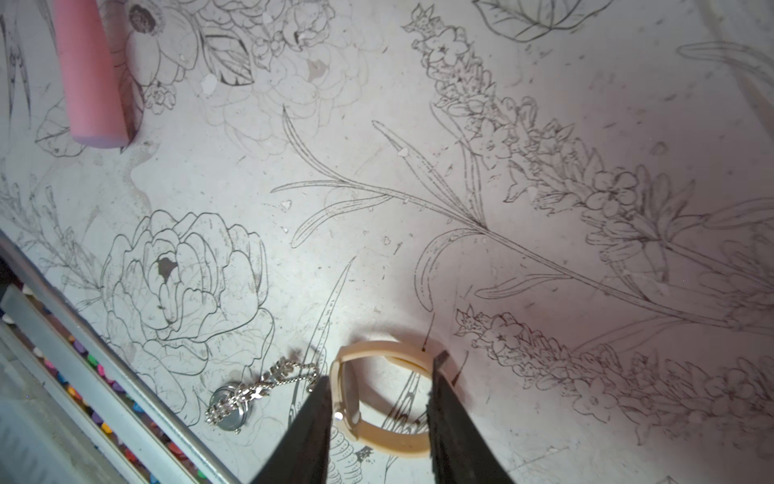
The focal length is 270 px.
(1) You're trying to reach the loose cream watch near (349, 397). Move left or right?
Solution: left
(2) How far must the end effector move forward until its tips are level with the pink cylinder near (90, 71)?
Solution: I'd say 12.1 cm.
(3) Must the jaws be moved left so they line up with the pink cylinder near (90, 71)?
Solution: yes
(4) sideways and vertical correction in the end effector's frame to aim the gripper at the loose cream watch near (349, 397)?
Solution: You'd move 1.7 cm left and 5.0 cm down.
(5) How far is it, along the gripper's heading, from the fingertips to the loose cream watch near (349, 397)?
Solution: It's 3.2 cm.
